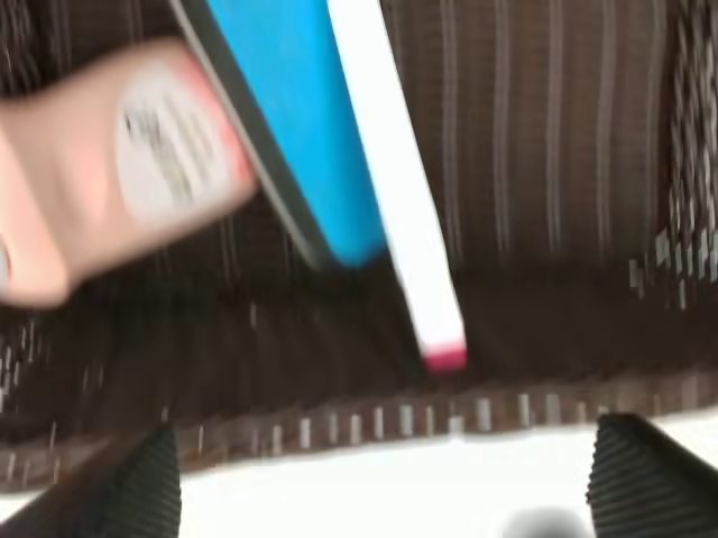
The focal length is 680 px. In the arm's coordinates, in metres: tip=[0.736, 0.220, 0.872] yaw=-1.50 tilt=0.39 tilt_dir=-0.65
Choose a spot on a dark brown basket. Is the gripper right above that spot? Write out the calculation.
Dark brown basket: at (559, 142)
Going straight down, the gripper lands at: (278, 316)
Gap right in the image ≈ 0.112 m
Gap up in the image ≈ 0.064 m
Image right, in the arm's axes = (cos(yaw), sin(yaw)) = (cos(-1.50), sin(-1.50)) = (0.071, -0.997)
Image up, in the arm's axes = (-sin(yaw), cos(yaw)) = (0.997, 0.071)
Move = gap right · image right + gap up · image up = 0.112 · (0.071, -0.997) + 0.064 · (0.997, 0.071) = (0.072, -0.107) m
New position = tip + move = (0.736, 0.220) + (0.072, -0.107) = (0.808, 0.113) m
Distance to move = √(0.072² + (-0.107)²) = 0.129 m
Lined up (within 0.02 m)? 0.129 ≥ 0.02, so no
